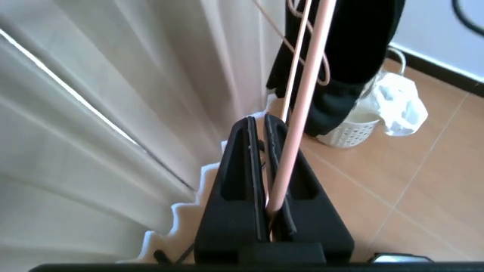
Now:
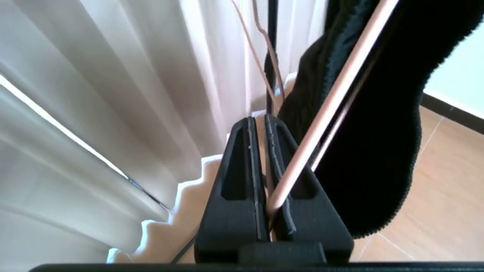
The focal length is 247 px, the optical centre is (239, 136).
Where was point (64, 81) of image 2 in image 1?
[100, 75]
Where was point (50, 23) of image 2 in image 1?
[87, 22]
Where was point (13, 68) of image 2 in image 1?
[59, 65]
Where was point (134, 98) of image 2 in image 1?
[160, 87]
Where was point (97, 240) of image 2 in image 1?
[132, 221]
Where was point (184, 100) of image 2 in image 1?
[204, 86]
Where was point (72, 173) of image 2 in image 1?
[108, 158]
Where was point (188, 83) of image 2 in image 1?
[208, 70]
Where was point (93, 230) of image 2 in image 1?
[127, 210]
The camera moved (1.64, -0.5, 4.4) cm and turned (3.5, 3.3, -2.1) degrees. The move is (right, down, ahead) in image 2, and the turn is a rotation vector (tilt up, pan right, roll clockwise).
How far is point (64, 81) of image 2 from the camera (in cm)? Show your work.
In image 1: (100, 75)
Lens distortion: small
Corrected for the turn = (100, 75) rotated by (-3.5, -3.3, 2.1) degrees = (85, 84)
Disparity in x = 85 − 64 = 21 px
Pixels from centre = 85 − 239 = -154 px
Depth = (focal length × move right − pixels from centre × move ahead) / disparity = (247 × 1.64 − (-154) × 4.4) / 21 = (405.08 − (-677.6)) / 21 = 1082.68 / 21 = 51.6 cm
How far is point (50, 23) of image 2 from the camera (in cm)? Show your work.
In image 1: (87, 22)
Lens distortion: small
Corrected for the turn = (87, 22) rotated by (-3.5, -3.3, 2.1) degrees = (75, 30)
Disparity in x = 75 − 50 = 25 px
Pixels from centre = 75 − 239 = -164 px
Depth = (focal length × move right − pixels from centre × move ahead) / disparity = (247 × 1.64 − (-164) × 4.4) / 25 = (405.08 − (-721.6)) / 25 = 1126.68 / 25 = 45.1 cm
